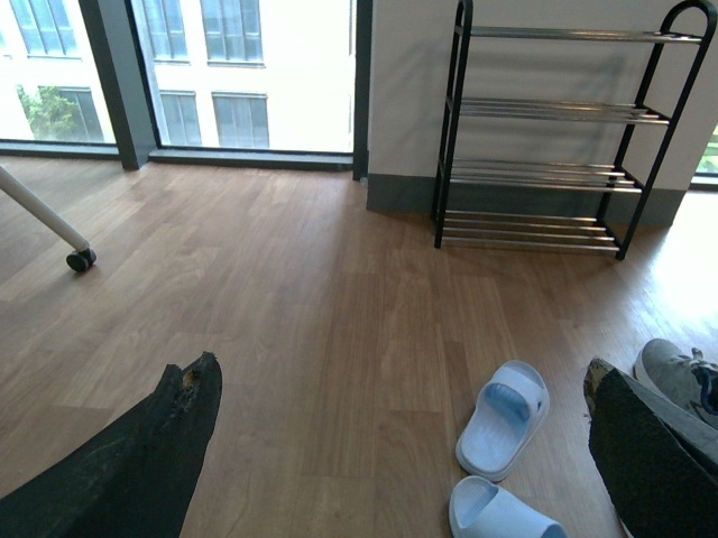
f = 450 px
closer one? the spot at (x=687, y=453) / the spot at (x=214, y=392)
the spot at (x=687, y=453)
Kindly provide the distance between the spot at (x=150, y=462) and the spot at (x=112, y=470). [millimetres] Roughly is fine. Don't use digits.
eight millimetres
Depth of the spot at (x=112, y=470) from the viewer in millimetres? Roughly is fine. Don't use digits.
sixty-four millimetres
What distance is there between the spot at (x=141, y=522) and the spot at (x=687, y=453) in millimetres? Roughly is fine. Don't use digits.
eighty-seven millimetres
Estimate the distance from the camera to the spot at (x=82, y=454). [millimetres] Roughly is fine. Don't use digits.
sixty-seven millimetres
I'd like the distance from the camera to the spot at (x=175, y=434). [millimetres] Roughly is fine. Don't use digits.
seventy-eight millimetres
